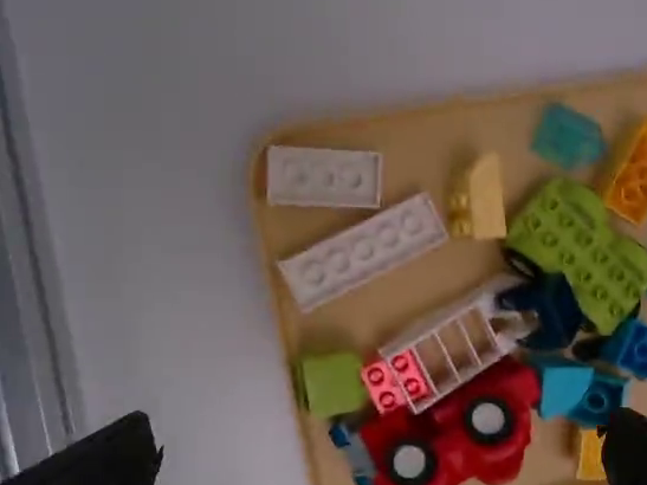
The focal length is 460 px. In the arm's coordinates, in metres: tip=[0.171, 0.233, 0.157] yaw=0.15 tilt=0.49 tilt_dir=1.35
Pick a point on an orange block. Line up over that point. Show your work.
Orange block: pixel (642, 168)
Where the gripper would land: (322, 327)
Error right in the picture ≈ 0.204 m
Error up in the picture ≈ 0.099 m
Picture right, in the arm's axes = (cos(yaw), sin(yaw)) = (cos(0.15), sin(0.15)) = (0.989, 0.149)
Picture up, in the arm's axes = (-sin(yaw), cos(yaw)) = (-0.149, 0.989)
Move = error right * picture right + error up * picture up = 0.204 * (0.989, 0.149) + 0.099 * (-0.149, 0.989) = (0.187, 0.128) m
Goal = tip + move = (0.171, 0.233) + (0.187, 0.128) = (0.358, 0.361) m
Distance to move = sqrt(0.187^2 + 0.128^2) = 0.227 m
Lined up before moving (within 0.02 m)? 0.227 >= 0.02, so no
